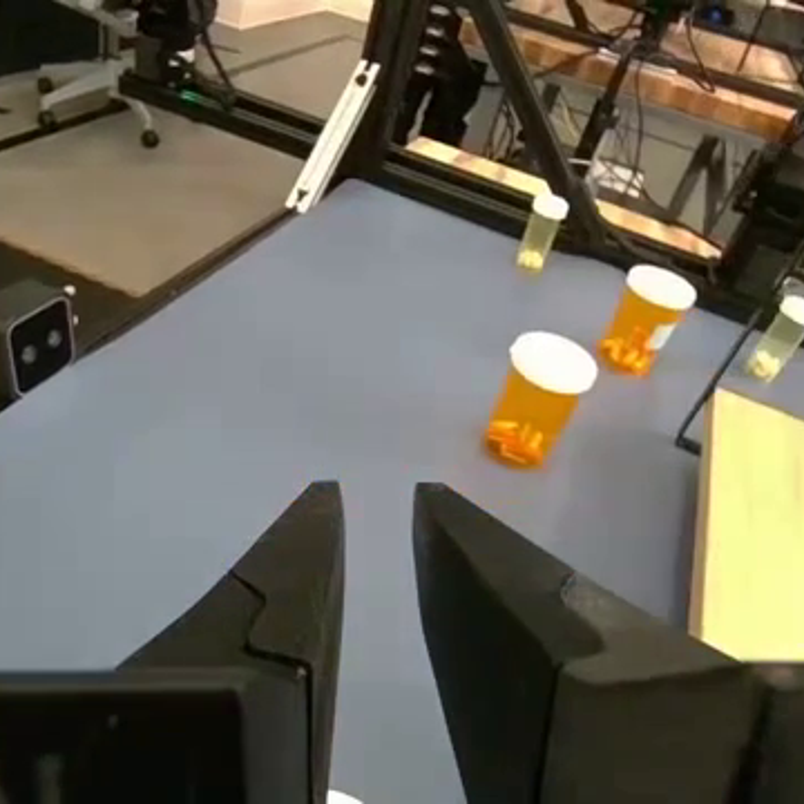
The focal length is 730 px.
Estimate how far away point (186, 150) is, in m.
2.709
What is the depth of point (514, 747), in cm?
7.0
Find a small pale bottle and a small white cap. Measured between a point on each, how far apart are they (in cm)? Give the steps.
Small pale bottle: pixel (548, 204), depth ≈ 58.1 cm
Small white cap: pixel (554, 360), depth ≈ 38.2 cm
Gap across the image ≈ 14.7 cm
Depth gap = 58.1 - 38.2 = 19.9 cm
Straight-line distance = sqrt(gap across the image^2 + depth gap^2) = sqrt(14.7^2 + 19.9^2) = 24.7 cm
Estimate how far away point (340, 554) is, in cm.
8.5
